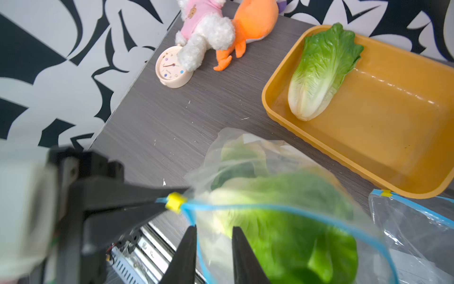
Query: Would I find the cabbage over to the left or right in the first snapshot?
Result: Right
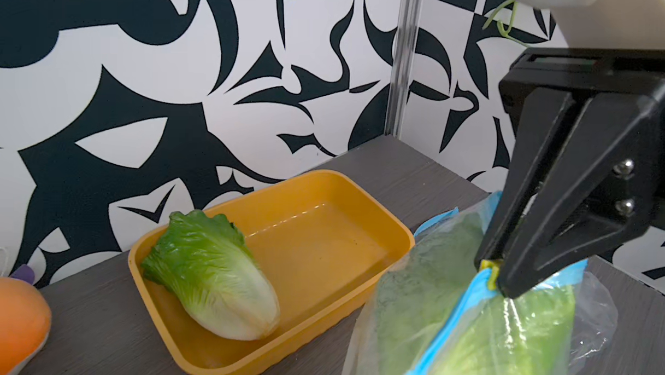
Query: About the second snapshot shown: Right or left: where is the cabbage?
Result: Left
